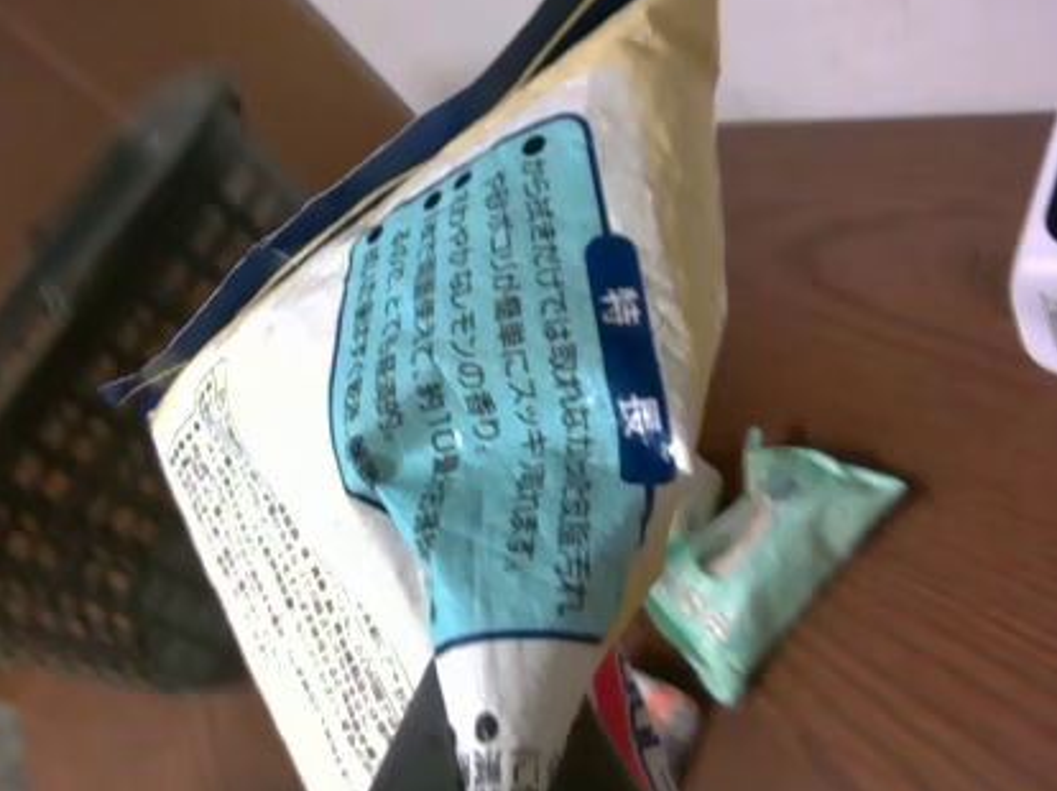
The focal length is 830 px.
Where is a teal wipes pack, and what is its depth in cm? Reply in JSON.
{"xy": [749, 572], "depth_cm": 36.3}
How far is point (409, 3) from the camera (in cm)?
75.3
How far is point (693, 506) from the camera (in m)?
0.414
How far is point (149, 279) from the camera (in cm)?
48.3
